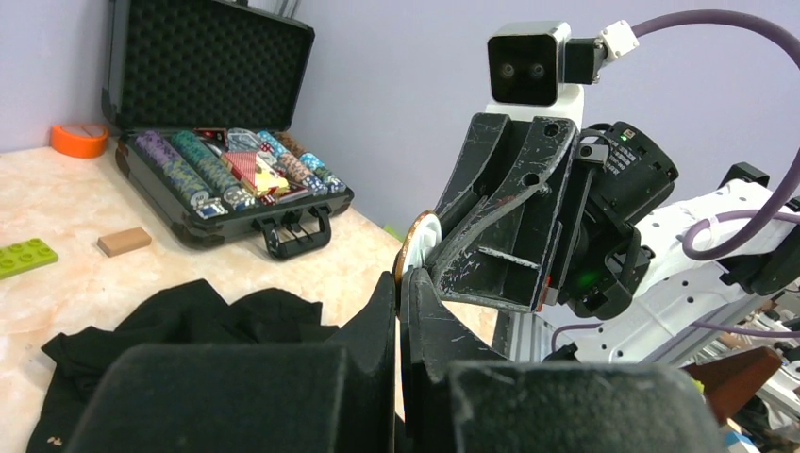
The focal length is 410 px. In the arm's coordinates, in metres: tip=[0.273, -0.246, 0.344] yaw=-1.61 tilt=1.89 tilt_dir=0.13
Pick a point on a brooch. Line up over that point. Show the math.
Brooch: at (420, 245)
Spot straight below the gripper: below the image
Gap right in the image ≈ 0.002 m
Gap up in the image ≈ 0.016 m
Image right, in the arm's axes = (cos(yaw), sin(yaw)) = (cos(-1.61), sin(-1.61)) = (-0.039, -0.999)
Image up, in the arm's axes = (-sin(yaw), cos(yaw)) = (0.999, -0.039)
Move = gap right × image right + gap up × image up = 0.002 × (-0.039, -0.999) + 0.016 × (0.999, -0.039) = (0.016, -0.003) m
New position = tip + move = (0.273, -0.246) + (0.016, -0.003) = (0.289, -0.249) m
Distance to move = √(0.016² + (-0.003)²) = 0.016 m
Already lined up (within 0.02 m)? 0.016 < 0.02, so yes
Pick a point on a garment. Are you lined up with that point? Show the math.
Garment: at (189, 316)
Spot straight below the gripper: below the image
Gap right in the image ≈ -0.111 m
Gap up in the image ≈ 0.188 m
Image right, in the arm's axes = (cos(yaw), sin(yaw)) = (cos(-1.61), sin(-1.61)) = (-0.039, -0.999)
Image up, in the arm's axes = (-sin(yaw), cos(yaw)) = (0.999, -0.039)
Move = gap right × image right + gap up × image up = -0.111 × (-0.039, -0.999) + 0.188 × (0.999, -0.039) = (0.192, 0.104) m
New position = tip + move = (0.273, -0.246) + (0.192, 0.104) = (0.465, -0.142) m
Distance to move = √(0.192² + 0.104²) = 0.218 m
Lined up (within 0.02 m)? 0.218 ≥ 0.02, so no
